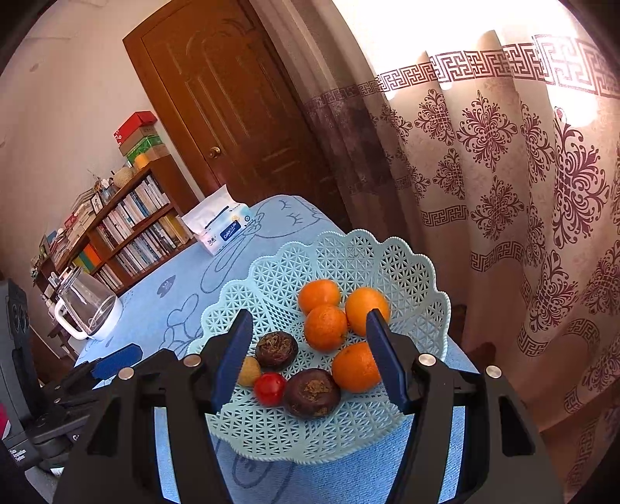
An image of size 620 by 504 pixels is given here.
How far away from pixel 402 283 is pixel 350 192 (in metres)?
0.883

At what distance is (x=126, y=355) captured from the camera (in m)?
0.179

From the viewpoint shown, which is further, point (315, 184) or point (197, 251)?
point (315, 184)

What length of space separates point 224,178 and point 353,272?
131.0cm

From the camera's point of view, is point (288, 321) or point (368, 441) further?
point (288, 321)

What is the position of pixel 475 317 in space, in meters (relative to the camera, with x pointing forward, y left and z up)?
(0.524, -0.464, -0.175)

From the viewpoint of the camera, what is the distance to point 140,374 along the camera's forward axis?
0.063 m

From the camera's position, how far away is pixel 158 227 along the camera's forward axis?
4.148 ft

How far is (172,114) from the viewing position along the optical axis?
3.530 feet

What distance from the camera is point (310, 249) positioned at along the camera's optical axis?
10.35 inches

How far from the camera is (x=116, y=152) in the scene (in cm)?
103.5

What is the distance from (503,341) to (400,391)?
0.722 meters

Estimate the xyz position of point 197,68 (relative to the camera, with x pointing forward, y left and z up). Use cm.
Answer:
(94.7, 63.4, 107.0)

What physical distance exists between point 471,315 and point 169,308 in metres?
0.730

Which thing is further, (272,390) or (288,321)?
(288,321)

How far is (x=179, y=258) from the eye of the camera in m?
0.573

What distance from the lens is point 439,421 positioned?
0.150 ft

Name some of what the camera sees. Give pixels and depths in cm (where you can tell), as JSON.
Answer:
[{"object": "small yellow fruit", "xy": [249, 371], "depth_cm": 17.9}, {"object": "patterned curtain", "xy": [504, 175], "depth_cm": 31.7}, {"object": "small red tomato-like fruit", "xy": [270, 389], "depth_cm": 16.3}, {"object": "pale green lattice fruit basket", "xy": [407, 271], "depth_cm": 19.2}, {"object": "glass kettle", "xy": [87, 310]}]
